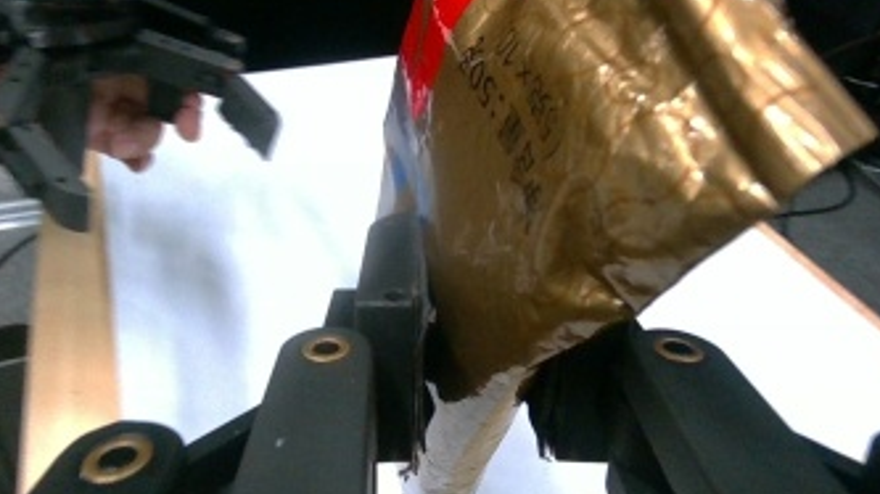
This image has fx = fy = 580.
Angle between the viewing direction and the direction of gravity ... 46°
